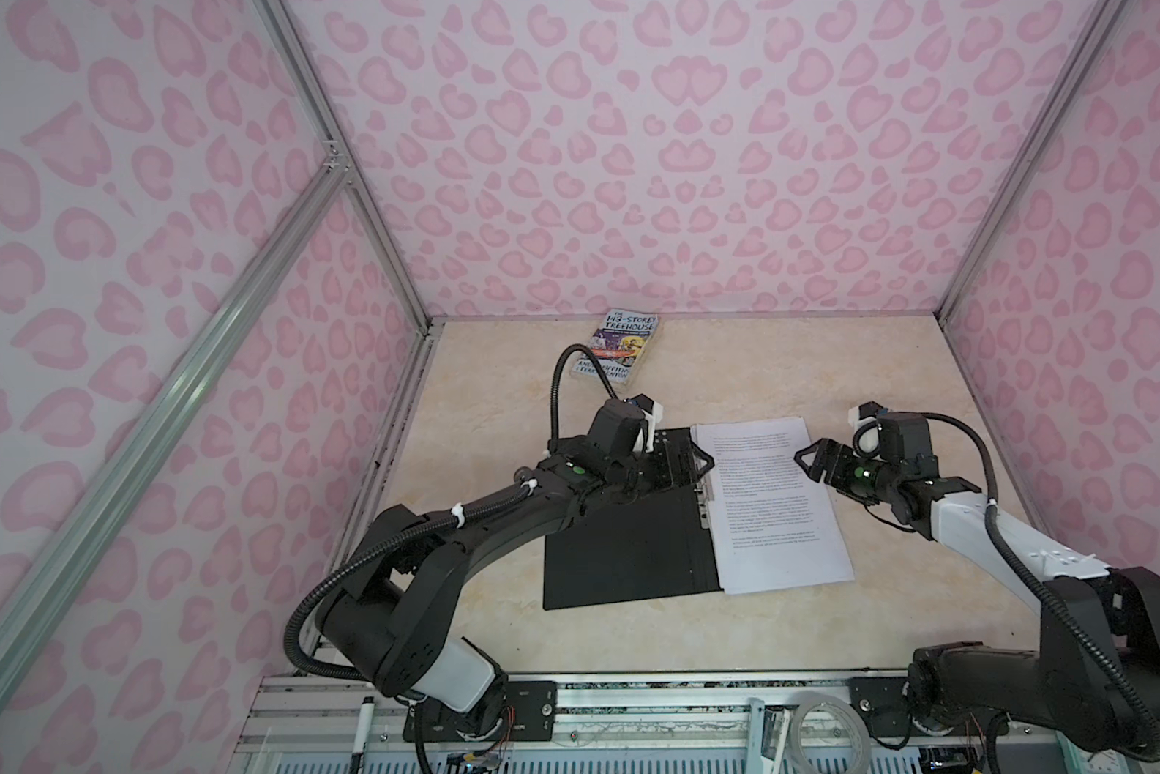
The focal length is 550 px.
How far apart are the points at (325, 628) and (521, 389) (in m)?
0.68
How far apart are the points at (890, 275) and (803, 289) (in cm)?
18.6
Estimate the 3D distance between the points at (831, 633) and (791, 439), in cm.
33.4
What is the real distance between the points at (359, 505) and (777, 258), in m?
0.95
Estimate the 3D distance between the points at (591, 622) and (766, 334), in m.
0.68
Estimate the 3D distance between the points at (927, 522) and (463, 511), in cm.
51.5
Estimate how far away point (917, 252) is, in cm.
114.4
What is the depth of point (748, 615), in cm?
83.2
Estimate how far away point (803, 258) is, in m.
1.16
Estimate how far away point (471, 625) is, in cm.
83.0
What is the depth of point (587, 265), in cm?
116.6
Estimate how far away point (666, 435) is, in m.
1.04
